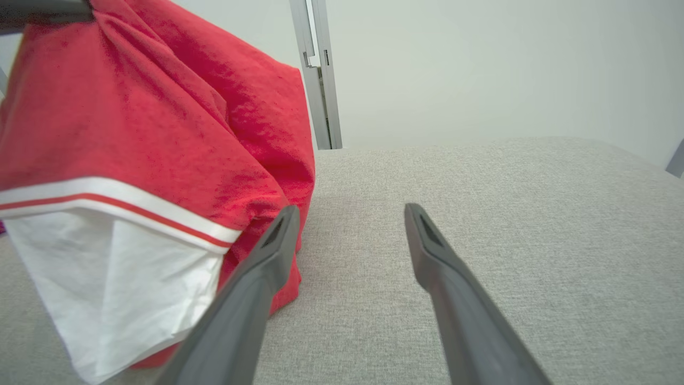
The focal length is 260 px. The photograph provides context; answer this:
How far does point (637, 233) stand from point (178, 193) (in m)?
0.38

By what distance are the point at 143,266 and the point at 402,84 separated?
66.6 centimetres

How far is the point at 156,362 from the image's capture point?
0.578 ft

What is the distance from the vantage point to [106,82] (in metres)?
0.15

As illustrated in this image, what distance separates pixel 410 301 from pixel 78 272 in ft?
0.72

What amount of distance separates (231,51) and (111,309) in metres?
0.17

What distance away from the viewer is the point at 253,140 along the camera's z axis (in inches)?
7.61

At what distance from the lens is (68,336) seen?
0.485 feet

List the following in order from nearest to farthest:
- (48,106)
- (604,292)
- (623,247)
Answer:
(48,106) < (604,292) < (623,247)

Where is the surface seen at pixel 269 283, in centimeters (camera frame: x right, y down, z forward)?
(-2.1, 2.7, 7.9)

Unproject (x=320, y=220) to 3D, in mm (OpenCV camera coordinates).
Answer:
(-22, 31, 286)

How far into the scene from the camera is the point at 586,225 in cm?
24.4

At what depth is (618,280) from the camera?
0.20 meters

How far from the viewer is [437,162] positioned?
37.6 cm

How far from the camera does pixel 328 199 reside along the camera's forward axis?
1.037ft

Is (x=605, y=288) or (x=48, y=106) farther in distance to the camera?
(x=605, y=288)

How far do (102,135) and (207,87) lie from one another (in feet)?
0.21

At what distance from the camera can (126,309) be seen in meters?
0.15

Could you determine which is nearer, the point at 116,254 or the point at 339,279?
the point at 116,254

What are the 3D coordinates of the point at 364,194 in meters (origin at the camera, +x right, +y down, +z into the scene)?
(0.028, 0.003, 0.319)

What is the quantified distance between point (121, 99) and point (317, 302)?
188mm

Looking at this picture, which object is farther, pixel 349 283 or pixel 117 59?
pixel 349 283

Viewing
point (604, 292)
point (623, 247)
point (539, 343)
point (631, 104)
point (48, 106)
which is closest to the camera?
point (48, 106)
